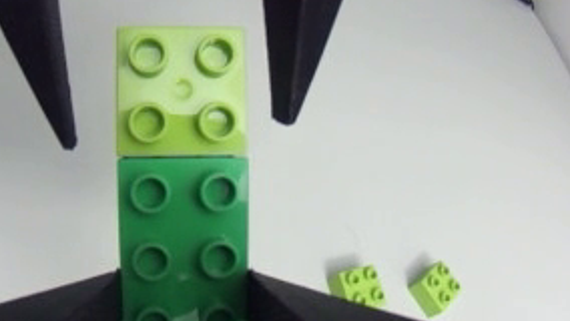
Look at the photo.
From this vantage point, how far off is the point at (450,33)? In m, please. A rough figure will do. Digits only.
0.59

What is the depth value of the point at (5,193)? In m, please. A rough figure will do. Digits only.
0.26

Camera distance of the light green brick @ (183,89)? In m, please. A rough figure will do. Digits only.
0.10

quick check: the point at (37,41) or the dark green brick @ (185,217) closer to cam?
point at (37,41)

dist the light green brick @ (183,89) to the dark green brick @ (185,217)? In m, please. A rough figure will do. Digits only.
0.03

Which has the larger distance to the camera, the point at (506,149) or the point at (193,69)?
point at (506,149)

